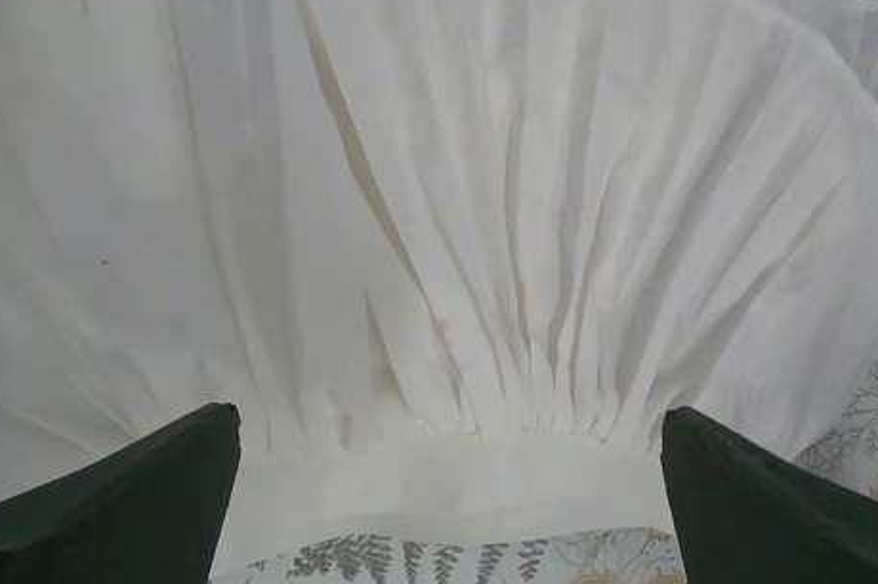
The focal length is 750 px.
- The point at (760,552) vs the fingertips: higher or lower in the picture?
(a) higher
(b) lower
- b
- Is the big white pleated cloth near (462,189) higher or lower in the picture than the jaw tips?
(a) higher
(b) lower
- a
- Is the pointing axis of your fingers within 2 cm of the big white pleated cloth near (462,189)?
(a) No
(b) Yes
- a
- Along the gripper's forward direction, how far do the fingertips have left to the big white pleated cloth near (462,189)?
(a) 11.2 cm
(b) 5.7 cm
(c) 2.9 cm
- a
